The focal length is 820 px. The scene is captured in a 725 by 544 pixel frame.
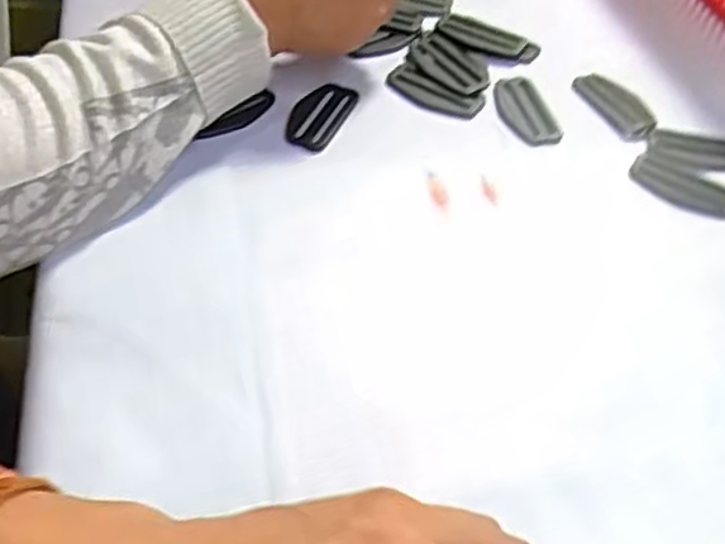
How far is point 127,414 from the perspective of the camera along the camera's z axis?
332mm

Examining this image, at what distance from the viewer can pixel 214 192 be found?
42.7cm

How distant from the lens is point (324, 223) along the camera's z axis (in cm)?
41.4

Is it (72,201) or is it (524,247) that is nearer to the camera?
(72,201)

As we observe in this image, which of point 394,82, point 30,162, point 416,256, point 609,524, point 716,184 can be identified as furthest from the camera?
point 394,82

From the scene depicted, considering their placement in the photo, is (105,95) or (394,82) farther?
(394,82)

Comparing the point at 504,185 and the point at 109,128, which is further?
the point at 504,185

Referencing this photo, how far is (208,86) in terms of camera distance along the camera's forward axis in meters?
0.41

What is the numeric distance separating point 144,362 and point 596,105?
0.31 metres

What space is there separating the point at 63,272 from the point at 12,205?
1.63 inches

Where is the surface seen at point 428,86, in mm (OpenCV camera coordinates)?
(40, -113, 499)

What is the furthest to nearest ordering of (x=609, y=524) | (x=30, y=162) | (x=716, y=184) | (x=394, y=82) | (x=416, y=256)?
(x=394, y=82), (x=716, y=184), (x=416, y=256), (x=30, y=162), (x=609, y=524)

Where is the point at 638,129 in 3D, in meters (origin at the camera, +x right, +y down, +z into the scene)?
(0.164, -0.085, 0.482)

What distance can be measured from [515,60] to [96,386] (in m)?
0.34

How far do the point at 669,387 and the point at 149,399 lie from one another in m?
0.23

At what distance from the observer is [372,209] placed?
420 millimetres

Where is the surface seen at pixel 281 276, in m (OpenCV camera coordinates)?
(-0.039, 0.002, 0.393)

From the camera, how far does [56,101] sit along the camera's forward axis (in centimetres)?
36.8

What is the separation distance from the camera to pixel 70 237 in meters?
0.39

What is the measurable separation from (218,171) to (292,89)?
0.279 feet

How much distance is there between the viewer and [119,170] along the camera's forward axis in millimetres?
389

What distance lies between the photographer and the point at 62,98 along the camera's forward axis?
37.0 cm

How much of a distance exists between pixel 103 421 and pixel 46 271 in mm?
91
